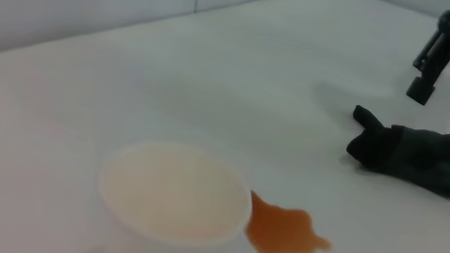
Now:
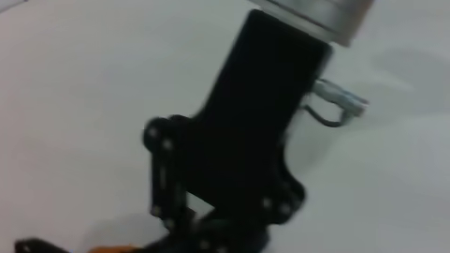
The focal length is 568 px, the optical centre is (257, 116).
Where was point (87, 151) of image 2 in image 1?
[226, 121]
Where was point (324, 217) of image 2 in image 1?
[421, 213]
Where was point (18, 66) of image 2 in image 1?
[182, 54]
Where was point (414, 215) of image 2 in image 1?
out of view
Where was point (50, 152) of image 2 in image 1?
[198, 115]
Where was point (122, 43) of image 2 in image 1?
[266, 55]
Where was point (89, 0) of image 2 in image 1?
[244, 22]
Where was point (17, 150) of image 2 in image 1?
[173, 108]
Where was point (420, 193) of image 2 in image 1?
out of view
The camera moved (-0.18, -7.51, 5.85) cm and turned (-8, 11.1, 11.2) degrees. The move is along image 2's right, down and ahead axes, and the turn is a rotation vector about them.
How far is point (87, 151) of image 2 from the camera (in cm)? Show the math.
Same point in image 1: (226, 121)
Lens distortion: small
With the camera's turn undone = (226, 121) rotated by (8, -11.1, -11.2) degrees = (107, 58)
Disparity in y = 58 - 151 = -93 px
Pixels from centre = 58 - 116 = -58 px
Depth = (focal length * move down - pixels from centre * move ahead) / disparity = (568 * (-7.51) - (-58) * 5.85) / (-93) = (-4265.68 - (-339.3)) / (-93) = -3926.38 / (-93) = 42.2 cm
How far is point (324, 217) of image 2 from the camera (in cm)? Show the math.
Same point in image 1: (421, 213)
Lens distortion: small
With the camera's turn undone = (421, 213) rotated by (8, -11.1, -11.2) degrees = (313, 109)
Disparity in y = 109 - 217 = -108 px
Pixels from centre = 109 - 116 = -7 px
Depth = (focal length * move down - pixels from centre * move ahead) / disparity = (568 * (-7.51) - (-7) * 5.85) / (-108) = (-4265.68 - (-40.95)) / (-108) = -4224.73 / (-108) = 39.1 cm
